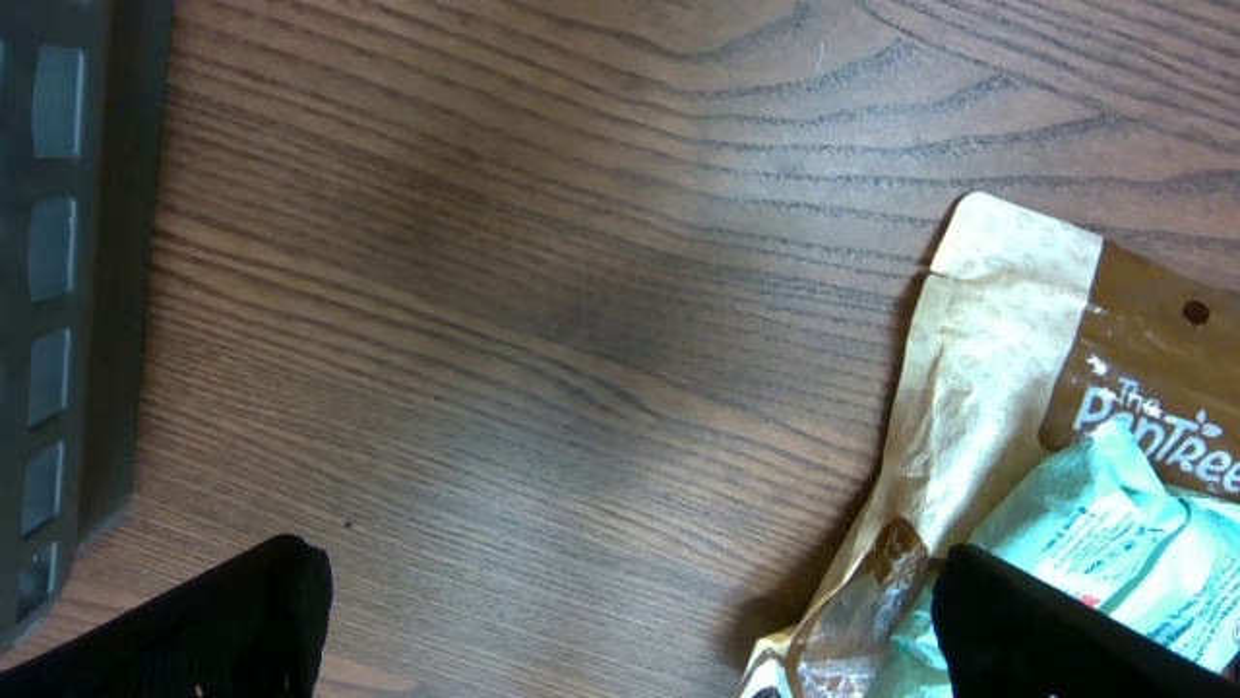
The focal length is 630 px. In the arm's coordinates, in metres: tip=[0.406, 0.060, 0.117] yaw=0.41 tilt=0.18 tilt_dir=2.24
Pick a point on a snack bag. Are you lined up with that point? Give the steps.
Snack bag: pixel (1070, 338)
Spot straight below the gripper: (636, 350)
Gap right in the image ≈ 0.131 m
Gap up in the image ≈ 0.012 m
Image right, in the arm's axes = (cos(yaw), sin(yaw)) = (cos(0.41), sin(0.41)) = (0.917, 0.399)
Image up, in the arm's axes = (-sin(yaw), cos(yaw)) = (-0.399, 0.917)
Move = gap right · image right + gap up · image up = 0.131 · (0.917, 0.399) + 0.012 · (-0.399, 0.917) = (0.115, 0.063) m
Target = tip + move = (0.406, 0.060) + (0.115, 0.063) = (0.521, 0.123) m
Length of the move = √(0.115² + 0.063²) = 0.131 m
Lined up (within 0.02 m)? 0.131 ≥ 0.02, so no
